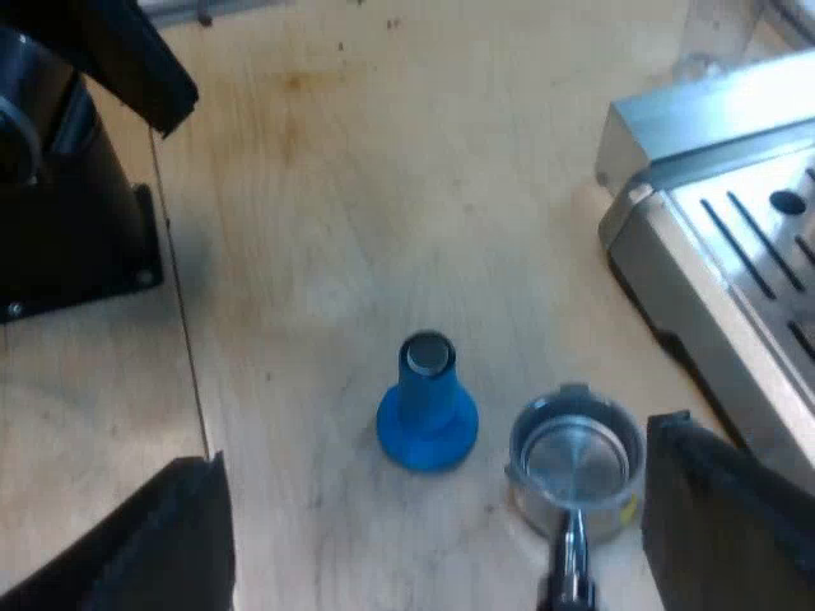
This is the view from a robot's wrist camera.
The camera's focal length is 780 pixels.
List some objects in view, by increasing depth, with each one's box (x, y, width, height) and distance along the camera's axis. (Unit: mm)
blue coffee tamper: [377, 331, 101, 141]; 357 mm
silver espresso machine: [596, 51, 219, 442]; 391 mm

